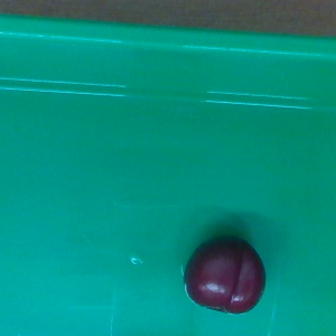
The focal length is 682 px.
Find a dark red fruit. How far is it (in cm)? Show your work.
Position in the image: (225, 276)
Endpoints: (184, 274), (264, 274)
Size in pixels = 264 - 184 = 80 px
True size ≈ 5.3 cm
Depth = focal length · true size / size in pixels = 682 · 5.3 / 80 = 45.2 cm
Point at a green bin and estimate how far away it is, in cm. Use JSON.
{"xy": [136, 51], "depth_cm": 35.4}
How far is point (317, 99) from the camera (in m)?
0.466
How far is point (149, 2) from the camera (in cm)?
46.6
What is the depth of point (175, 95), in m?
0.470
